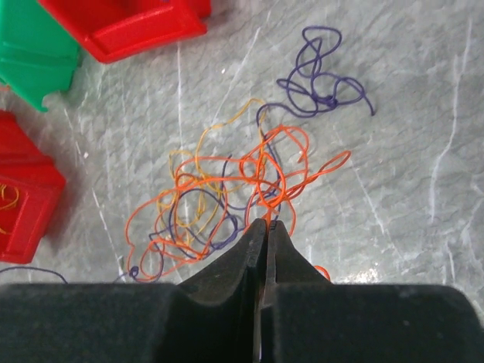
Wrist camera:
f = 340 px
the large red bin @ column 118, row 27 distance from fingertips ... 23 centimetres
